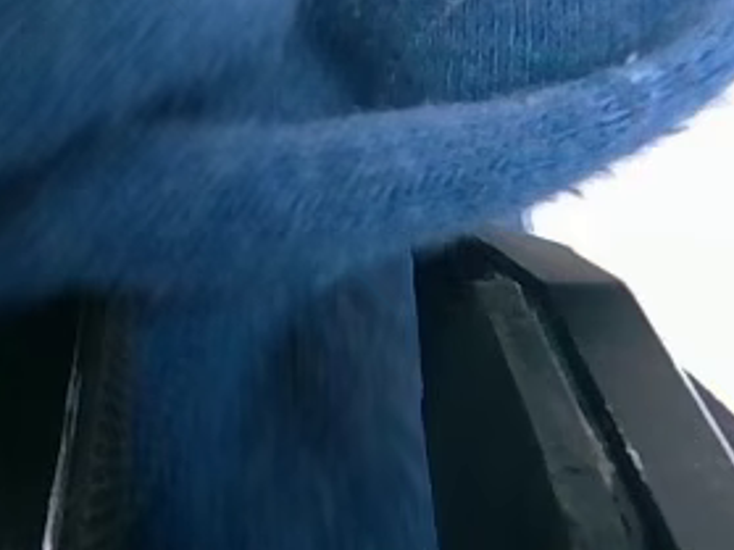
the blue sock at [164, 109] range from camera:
6.9 cm
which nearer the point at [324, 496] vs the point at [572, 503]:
the point at [572, 503]
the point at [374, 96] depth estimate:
9.0 cm
